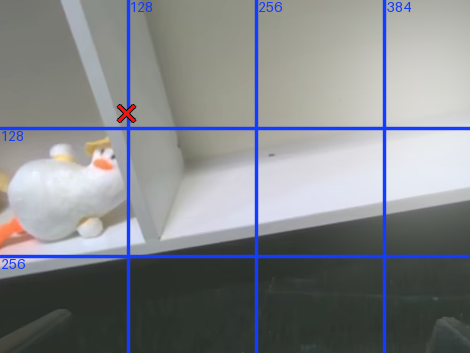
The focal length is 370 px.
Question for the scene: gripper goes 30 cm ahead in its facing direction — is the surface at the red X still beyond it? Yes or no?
no
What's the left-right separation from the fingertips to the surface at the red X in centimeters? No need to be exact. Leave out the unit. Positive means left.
11
